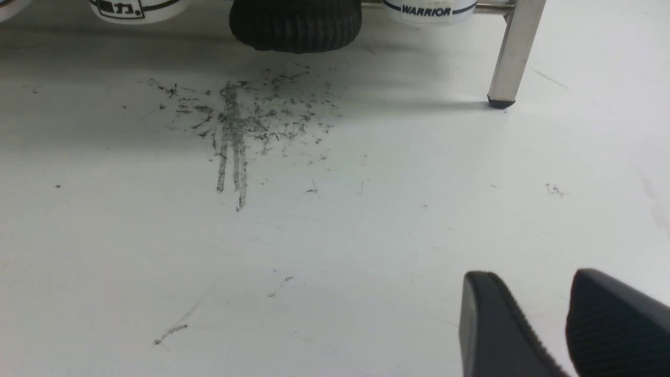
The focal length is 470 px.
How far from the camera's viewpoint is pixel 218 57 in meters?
0.438

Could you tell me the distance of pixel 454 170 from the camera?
0.336m

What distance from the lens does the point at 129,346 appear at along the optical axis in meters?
0.233

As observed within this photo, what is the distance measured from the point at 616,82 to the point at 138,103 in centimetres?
41.4

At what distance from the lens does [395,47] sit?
18.39 inches

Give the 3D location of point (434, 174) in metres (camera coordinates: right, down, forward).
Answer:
(0.063, -0.016, 0.333)

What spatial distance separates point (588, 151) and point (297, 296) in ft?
0.808

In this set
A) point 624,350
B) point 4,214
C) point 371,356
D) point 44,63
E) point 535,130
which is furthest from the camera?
point 44,63

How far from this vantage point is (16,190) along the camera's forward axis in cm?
30.7

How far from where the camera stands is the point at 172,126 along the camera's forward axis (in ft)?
1.182

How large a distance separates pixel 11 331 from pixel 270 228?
0.140 metres

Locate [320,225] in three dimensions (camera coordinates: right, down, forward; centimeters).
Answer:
(-1.6, 1.8, 29.4)

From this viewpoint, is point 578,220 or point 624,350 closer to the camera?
point 624,350

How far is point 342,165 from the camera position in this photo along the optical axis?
0.337 metres

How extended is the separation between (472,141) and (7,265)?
31.1 centimetres

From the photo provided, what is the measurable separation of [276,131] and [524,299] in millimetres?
210

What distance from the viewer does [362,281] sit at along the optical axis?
26.5 cm

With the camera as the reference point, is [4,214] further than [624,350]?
Yes

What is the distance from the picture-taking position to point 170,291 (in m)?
0.256

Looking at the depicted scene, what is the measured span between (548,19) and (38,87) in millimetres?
506

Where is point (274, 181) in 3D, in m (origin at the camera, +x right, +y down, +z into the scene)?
(-0.048, -0.011, 0.321)

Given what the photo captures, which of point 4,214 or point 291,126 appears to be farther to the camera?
point 291,126

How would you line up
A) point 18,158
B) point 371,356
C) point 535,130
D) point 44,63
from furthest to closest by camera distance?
point 44,63 > point 535,130 > point 18,158 > point 371,356
